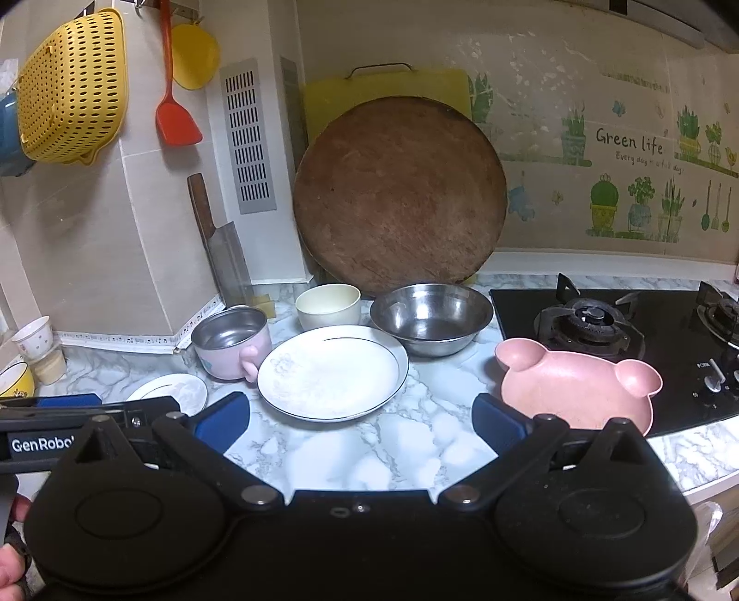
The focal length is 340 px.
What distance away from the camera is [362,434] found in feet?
1.264

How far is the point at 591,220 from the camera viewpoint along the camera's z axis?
0.636 m

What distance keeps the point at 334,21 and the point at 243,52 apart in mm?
220

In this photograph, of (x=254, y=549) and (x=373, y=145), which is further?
(x=373, y=145)

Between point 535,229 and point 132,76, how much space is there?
2.670 feet

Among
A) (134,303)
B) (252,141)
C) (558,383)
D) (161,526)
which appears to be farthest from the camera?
(252,141)

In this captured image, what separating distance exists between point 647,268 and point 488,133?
52.6cm

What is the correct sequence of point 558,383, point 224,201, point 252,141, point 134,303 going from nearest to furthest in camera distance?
point 558,383 < point 134,303 < point 252,141 < point 224,201

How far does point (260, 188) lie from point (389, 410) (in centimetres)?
45.8

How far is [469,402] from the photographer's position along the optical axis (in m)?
0.408

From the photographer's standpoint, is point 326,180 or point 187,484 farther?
point 326,180

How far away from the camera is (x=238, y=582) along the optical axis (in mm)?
35

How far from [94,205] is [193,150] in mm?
201

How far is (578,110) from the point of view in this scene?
0.528 m

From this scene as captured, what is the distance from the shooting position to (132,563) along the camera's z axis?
3.2 centimetres

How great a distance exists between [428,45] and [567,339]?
24.19 inches

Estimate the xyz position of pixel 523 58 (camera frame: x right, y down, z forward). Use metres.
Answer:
(0.334, -0.525, 0.504)

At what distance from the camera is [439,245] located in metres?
0.605

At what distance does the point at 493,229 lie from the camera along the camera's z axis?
0.577 m

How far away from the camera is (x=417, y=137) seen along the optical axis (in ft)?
1.668

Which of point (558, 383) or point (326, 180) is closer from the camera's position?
point (558, 383)

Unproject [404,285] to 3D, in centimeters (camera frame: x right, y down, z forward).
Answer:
(7.4, -5.1, 59.8)

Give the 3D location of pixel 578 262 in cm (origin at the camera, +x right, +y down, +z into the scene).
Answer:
(50.4, -11.9, 68.2)
